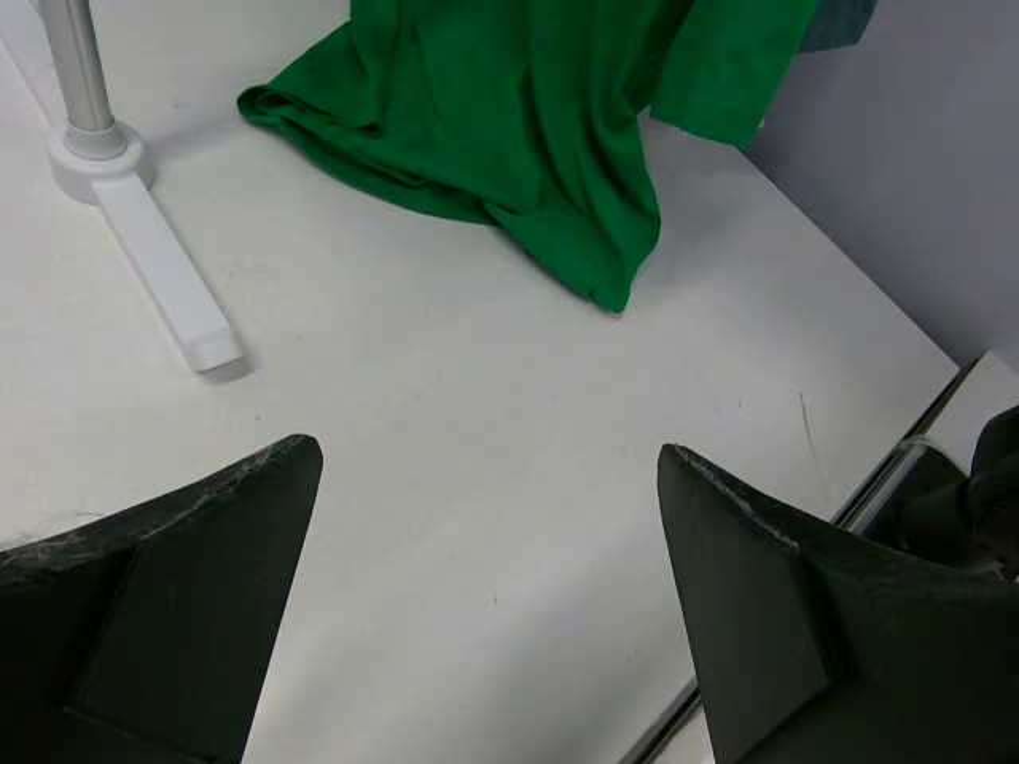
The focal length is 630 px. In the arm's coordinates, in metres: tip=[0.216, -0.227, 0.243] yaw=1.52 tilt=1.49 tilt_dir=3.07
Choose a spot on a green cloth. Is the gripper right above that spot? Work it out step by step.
Green cloth: at (489, 112)
Where the gripper would land: (359, 649)
Offset right in the image: about 0.038 m
Offset up in the image: about 0.414 m
Image right, in the arm's axes = (cos(yaw), sin(yaw)) = (cos(1.52), sin(1.52)) = (0.051, 0.999)
Image up, in the arm's axes = (-sin(yaw), cos(yaw)) = (-0.999, 0.051)
Move = offset right * image right + offset up * image up = 0.038 * (0.051, 0.999) + 0.414 * (-0.999, 0.051) = (-0.412, 0.059) m
New position = tip + move = (0.216, -0.227) + (-0.412, 0.059) = (-0.196, -0.168) m
Length of the move = sqrt((-0.412)^2 + 0.059^2) = 0.416 m
Lined up (within 0.02 m)? 0.416 >= 0.02, so no
